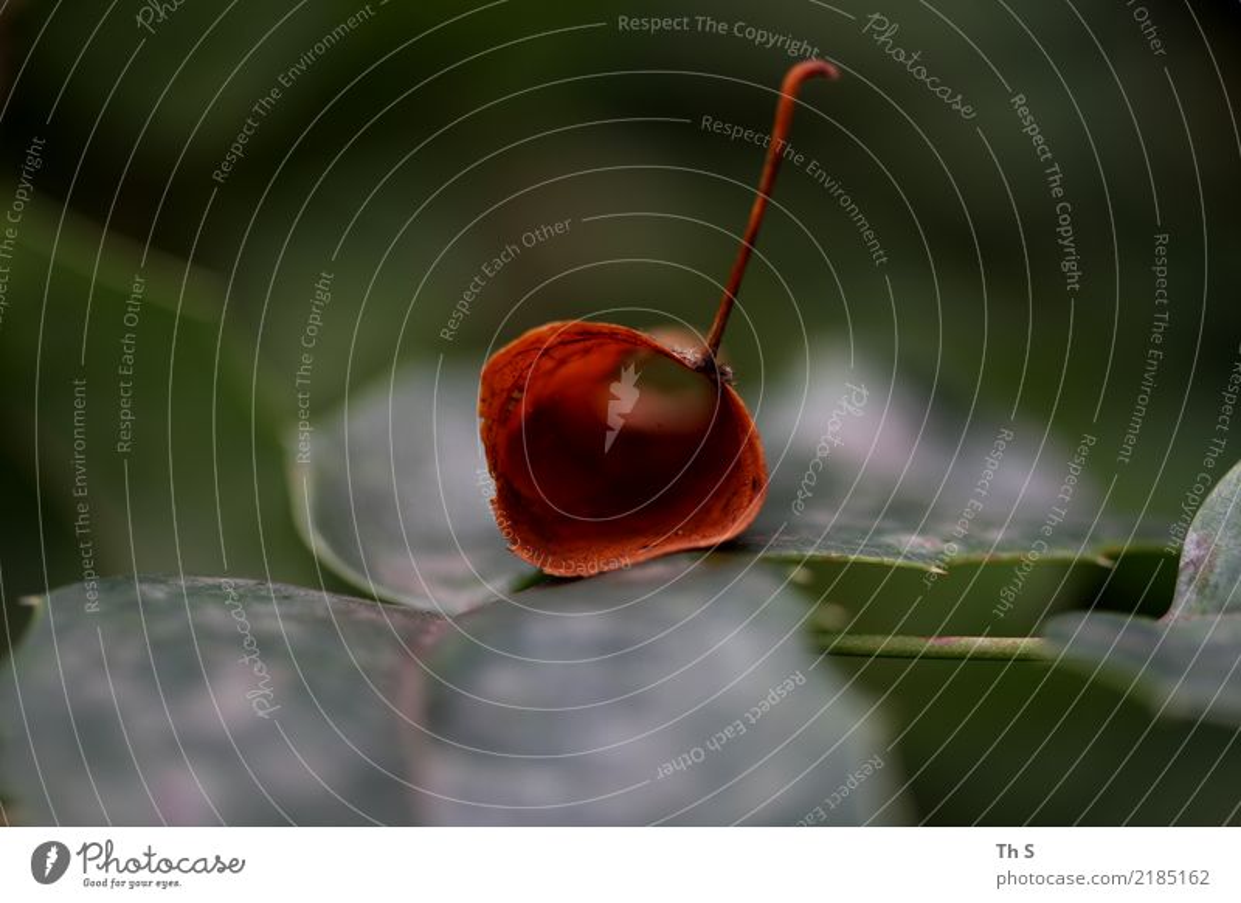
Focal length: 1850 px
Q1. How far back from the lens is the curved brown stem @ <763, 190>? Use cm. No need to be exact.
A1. 14 cm

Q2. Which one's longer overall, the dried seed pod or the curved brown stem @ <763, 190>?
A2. The dried seed pod

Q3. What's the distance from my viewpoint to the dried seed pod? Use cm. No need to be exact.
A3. 15 cm

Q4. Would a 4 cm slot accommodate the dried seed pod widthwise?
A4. Yes

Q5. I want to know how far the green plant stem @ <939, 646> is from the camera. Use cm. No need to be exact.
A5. 14 cm

